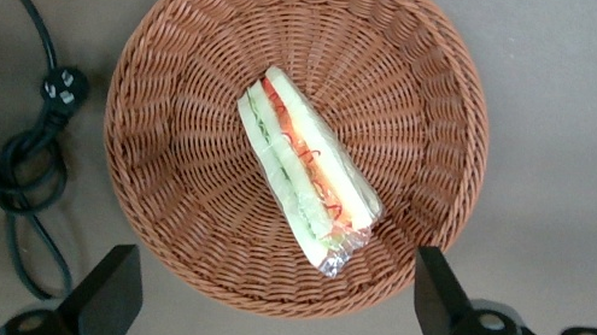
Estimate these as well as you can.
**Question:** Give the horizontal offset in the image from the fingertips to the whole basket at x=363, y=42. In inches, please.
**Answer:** 2.0 in right

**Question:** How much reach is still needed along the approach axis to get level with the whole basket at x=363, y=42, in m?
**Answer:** 0.230 m

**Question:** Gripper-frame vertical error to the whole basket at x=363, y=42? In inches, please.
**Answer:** 2.6 in up

